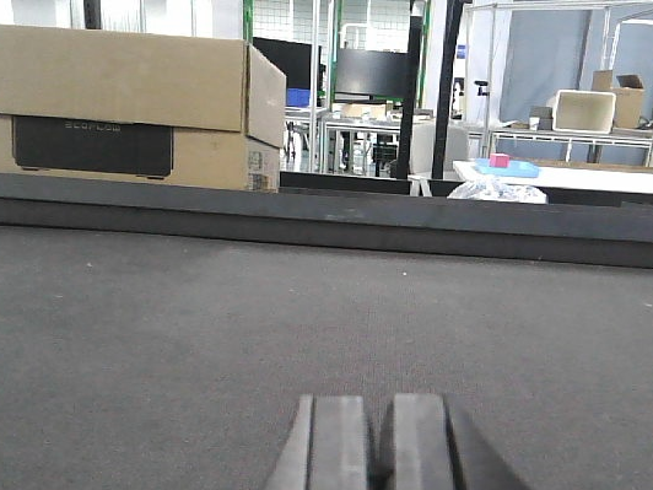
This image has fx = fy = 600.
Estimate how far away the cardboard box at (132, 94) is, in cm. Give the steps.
True size ≈ 21.2 cm
Edges: (127, 180), (137, 33)
Apparent size = √((137 - 127)² + (180 - 33)²) = 147 px
Depth = focal length · true size / apparent size = 600 · 21.2 / 147 = 86.5 cm
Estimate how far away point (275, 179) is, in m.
1.119
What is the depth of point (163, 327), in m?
0.595
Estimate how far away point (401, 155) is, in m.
1.831
